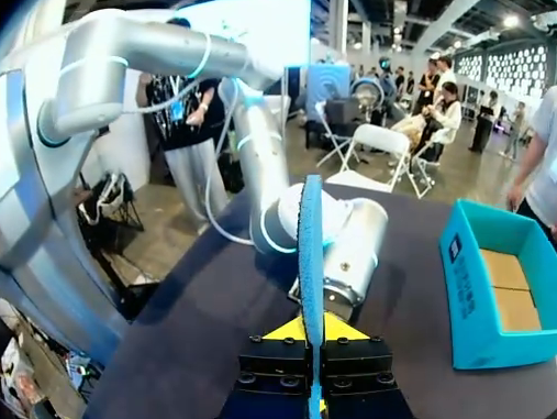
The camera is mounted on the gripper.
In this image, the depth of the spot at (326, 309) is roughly 0.31 meters.
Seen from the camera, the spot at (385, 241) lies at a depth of 0.54 meters.
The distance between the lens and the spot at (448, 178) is 2.47 meters.
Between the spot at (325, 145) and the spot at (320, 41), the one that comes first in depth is the spot at (325, 145).
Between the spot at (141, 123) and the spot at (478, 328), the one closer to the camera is the spot at (478, 328).
